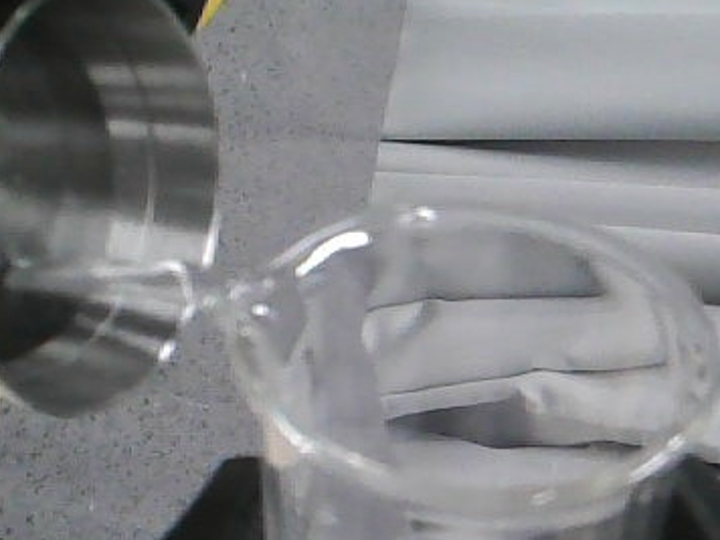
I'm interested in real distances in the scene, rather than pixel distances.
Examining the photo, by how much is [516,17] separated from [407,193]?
0.468ft

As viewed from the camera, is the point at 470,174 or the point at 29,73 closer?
the point at 29,73

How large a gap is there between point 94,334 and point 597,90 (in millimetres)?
550

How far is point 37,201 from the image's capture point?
12.5cm

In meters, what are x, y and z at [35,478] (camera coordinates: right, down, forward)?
(-0.115, 0.075, 0.374)

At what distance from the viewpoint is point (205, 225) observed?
0.132 m

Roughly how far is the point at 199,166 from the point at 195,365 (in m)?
0.351

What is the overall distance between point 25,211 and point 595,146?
56.1cm

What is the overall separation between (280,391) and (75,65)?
0.044 meters

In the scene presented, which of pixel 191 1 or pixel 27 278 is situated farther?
pixel 191 1

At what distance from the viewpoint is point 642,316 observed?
438mm

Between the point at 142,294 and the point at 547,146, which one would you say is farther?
the point at 547,146

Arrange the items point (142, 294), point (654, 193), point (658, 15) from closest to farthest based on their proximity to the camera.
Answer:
point (142, 294)
point (654, 193)
point (658, 15)

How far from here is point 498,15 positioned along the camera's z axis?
2.200 feet

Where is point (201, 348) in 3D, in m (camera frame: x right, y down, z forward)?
(-0.073, 0.037, 0.474)

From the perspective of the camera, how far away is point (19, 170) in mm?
121

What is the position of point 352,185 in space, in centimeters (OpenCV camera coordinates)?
(-0.4, -5.4, 62.9)

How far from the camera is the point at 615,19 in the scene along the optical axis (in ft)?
2.100

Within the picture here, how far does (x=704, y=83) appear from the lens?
60.5cm

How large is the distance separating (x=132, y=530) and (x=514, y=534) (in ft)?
1.164

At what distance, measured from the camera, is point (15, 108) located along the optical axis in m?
0.116

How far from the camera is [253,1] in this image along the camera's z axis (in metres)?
0.484

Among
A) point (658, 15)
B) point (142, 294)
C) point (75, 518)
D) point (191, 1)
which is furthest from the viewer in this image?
point (658, 15)
